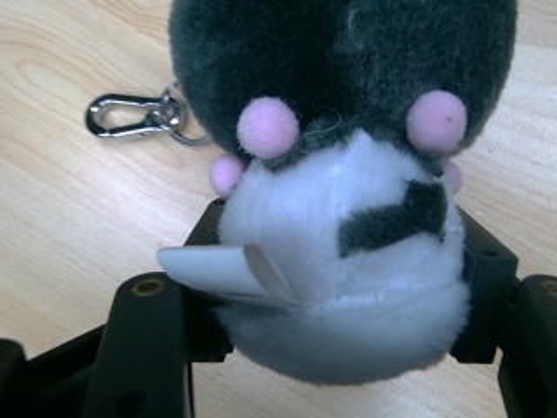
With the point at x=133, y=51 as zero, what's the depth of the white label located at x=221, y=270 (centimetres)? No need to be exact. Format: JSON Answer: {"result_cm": -12}
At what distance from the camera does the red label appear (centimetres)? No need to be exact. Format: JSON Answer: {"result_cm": null}
